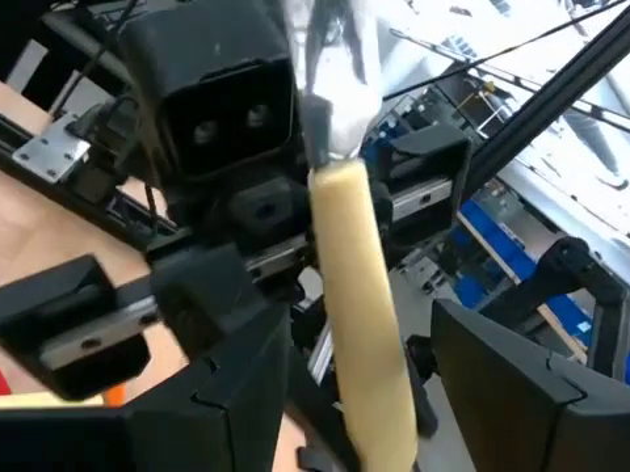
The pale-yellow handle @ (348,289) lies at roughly 0.10 m from the camera.
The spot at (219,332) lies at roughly 0.13 m from the camera.
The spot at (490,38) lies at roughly 4.19 m from the camera.
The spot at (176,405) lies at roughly 0.06 m from the camera.
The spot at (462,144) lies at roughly 0.18 m from the camera.
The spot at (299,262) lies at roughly 0.18 m from the camera.
